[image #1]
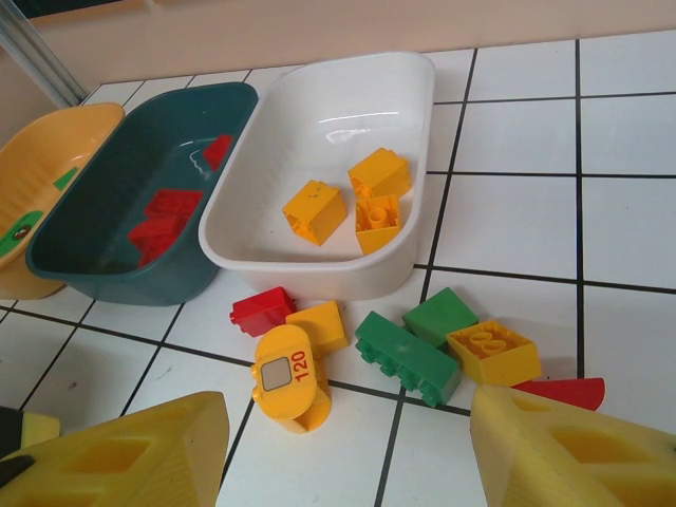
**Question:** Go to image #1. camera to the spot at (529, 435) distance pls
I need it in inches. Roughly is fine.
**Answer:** 3

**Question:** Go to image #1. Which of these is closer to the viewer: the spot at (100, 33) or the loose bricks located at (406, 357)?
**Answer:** loose bricks located at (406, 357)

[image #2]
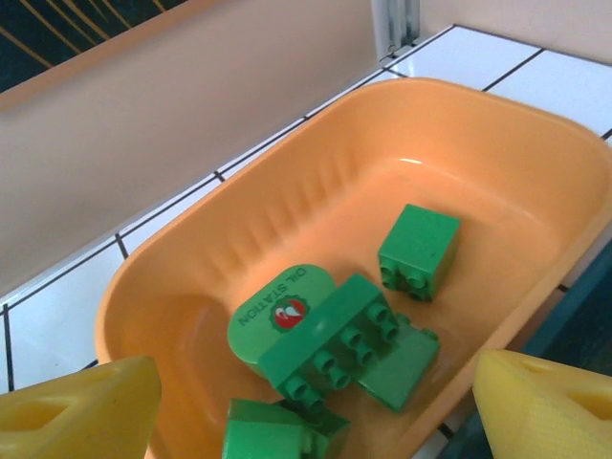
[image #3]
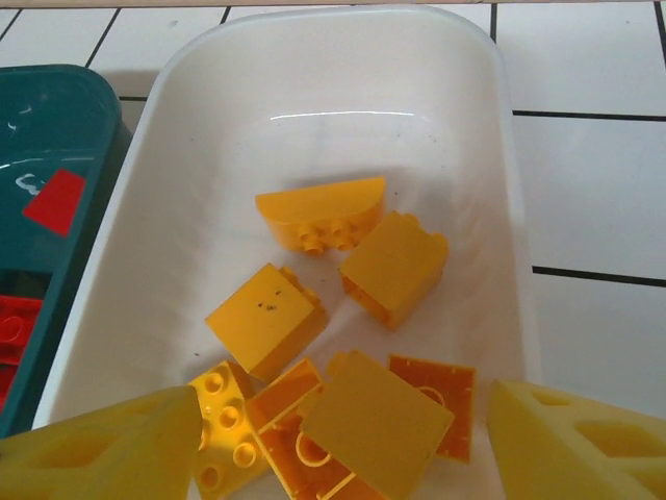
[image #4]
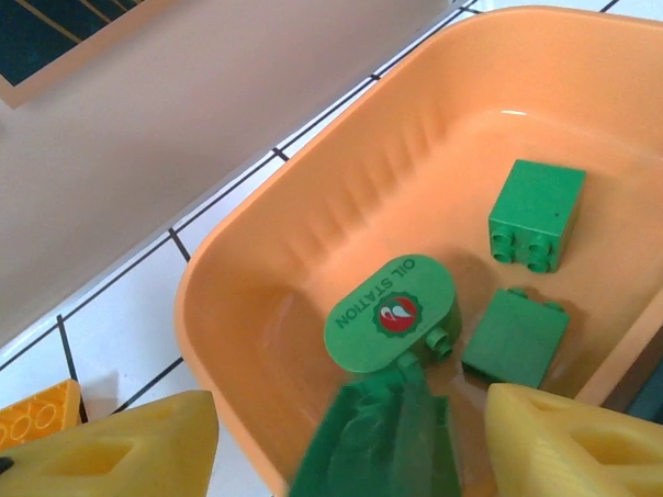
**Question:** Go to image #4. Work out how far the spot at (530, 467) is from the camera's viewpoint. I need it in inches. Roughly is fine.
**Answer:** 3

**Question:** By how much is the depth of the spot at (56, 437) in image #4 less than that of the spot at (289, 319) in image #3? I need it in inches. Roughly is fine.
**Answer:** 4

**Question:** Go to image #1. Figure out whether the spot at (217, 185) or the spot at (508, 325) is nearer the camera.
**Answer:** spot at (508, 325)

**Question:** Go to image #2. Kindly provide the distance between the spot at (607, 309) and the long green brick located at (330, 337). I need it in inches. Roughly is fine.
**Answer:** 5

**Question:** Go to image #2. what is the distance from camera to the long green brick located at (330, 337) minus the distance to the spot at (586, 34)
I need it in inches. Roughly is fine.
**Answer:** -5

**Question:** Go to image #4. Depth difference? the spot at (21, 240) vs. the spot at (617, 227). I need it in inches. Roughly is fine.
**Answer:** 5

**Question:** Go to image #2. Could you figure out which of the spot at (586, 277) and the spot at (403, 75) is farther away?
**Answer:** spot at (403, 75)

